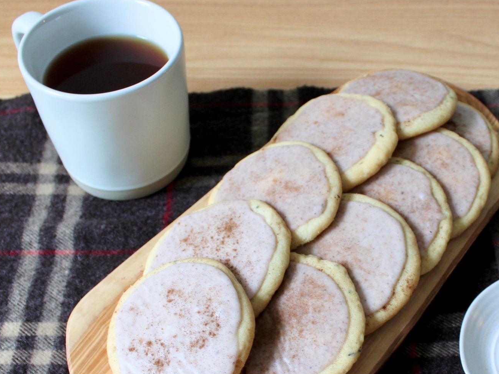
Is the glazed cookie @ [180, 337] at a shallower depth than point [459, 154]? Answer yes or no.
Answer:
Yes
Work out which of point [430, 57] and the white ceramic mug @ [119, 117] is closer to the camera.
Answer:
The white ceramic mug @ [119, 117]
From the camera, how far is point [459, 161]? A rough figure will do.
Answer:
58 cm
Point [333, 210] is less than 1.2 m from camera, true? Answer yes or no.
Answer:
Yes
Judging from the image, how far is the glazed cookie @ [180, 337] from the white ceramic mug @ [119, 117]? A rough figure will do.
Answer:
14 cm
